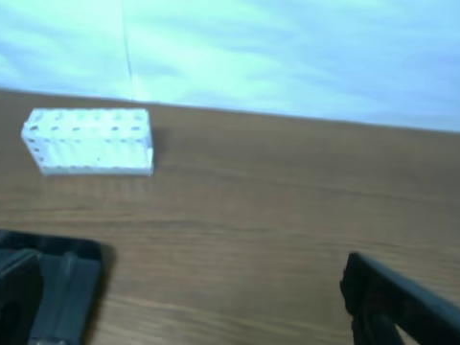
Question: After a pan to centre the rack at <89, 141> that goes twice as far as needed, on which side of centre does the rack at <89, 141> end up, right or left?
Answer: Right

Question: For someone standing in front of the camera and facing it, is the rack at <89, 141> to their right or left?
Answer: Right

